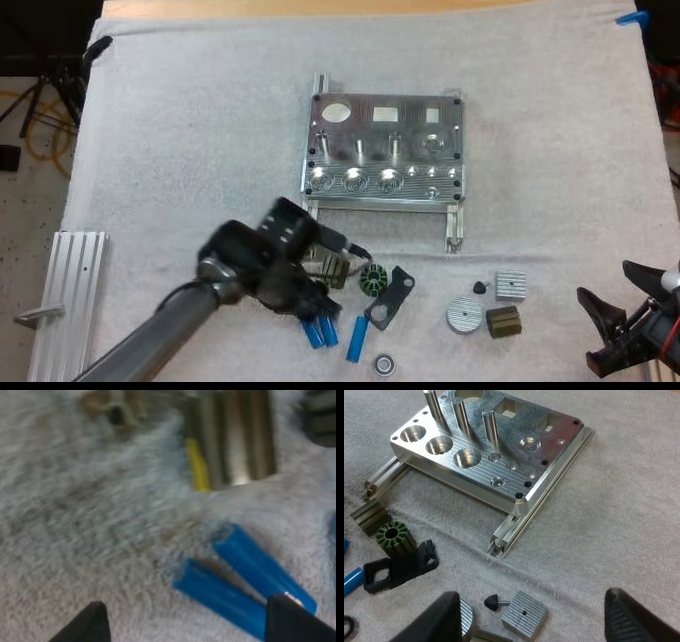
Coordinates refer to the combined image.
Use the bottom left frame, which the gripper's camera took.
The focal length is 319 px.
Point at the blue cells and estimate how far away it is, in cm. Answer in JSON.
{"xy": [257, 564], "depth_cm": 17.0}
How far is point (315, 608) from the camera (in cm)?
17.5
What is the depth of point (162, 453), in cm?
16.5
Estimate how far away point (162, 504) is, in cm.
17.1
